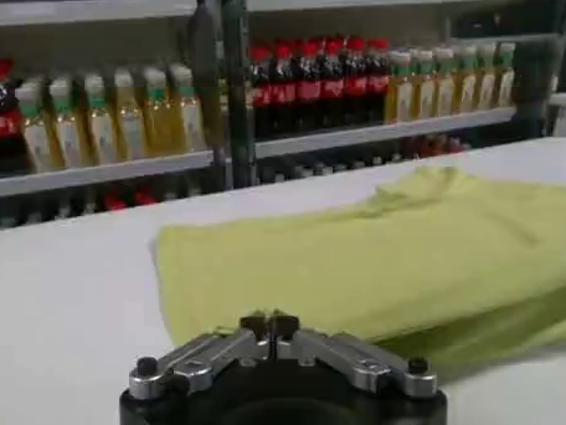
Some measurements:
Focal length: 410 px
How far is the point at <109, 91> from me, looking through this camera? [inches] Roughly 38.4 in.
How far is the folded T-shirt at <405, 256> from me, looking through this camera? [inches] Roughly 15.9 in.
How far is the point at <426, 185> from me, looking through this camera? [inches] Roughly 22.6 in.
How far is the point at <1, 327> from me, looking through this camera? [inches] Roughly 11.8 in.
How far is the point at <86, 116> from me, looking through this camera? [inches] Roughly 37.5 in.
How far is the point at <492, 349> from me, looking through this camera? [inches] Roughly 11.1 in.
